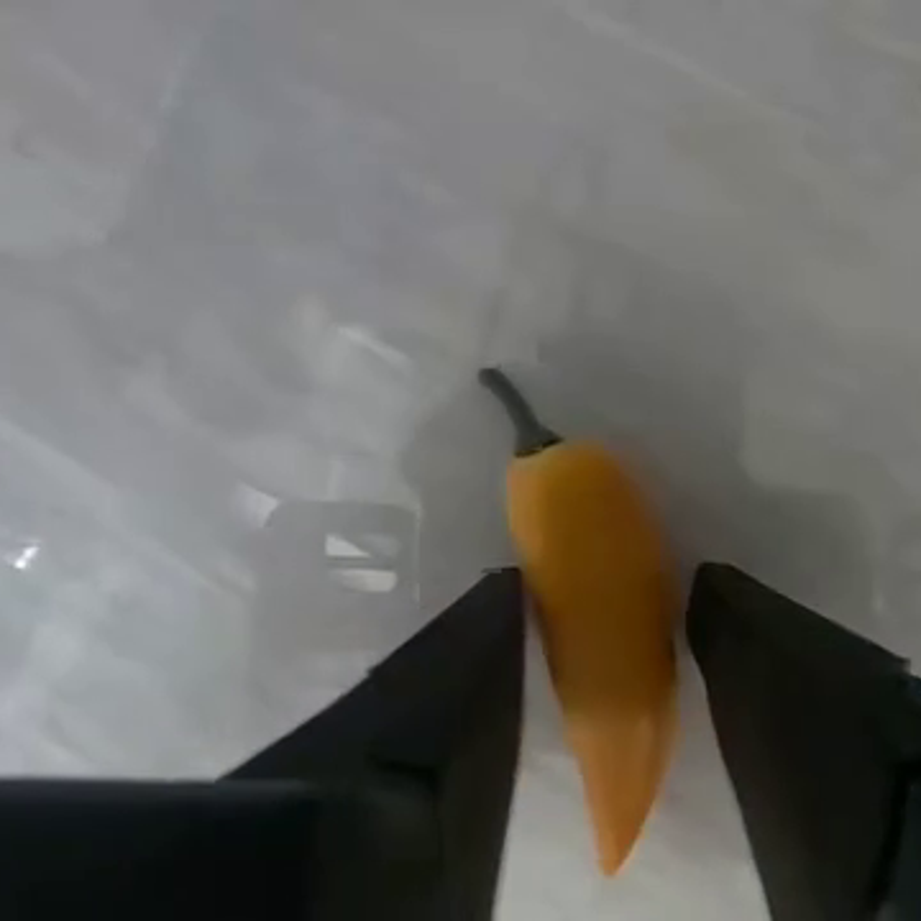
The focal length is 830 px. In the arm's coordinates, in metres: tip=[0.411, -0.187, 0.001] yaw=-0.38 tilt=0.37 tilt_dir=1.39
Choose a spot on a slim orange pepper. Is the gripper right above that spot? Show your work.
Slim orange pepper: at (594, 602)
Where the gripper would land: (626, 613)
Offset right in the image: about -0.004 m
Offset up in the image: about 0.004 m
Image right, in the arm's axes = (cos(yaw), sin(yaw)) = (cos(-0.38), sin(-0.38)) = (0.929, -0.371)
Image up, in the arm's axes = (-sin(yaw), cos(yaw)) = (0.371, 0.929)
Move = offset right * image right + offset up * image up = -0.004 * (0.929, -0.371) + 0.004 * (0.371, 0.929) = (-0.002, 0.005) m
Goal = tip + move = (0.411, -0.187) + (-0.002, 0.005) = (0.409, -0.182) m
Length of the move = sqrt((-0.002)^2 + 0.005^2) = 0.005 m
Lined up (within 0.02 m)? 0.005 < 0.02, so yes
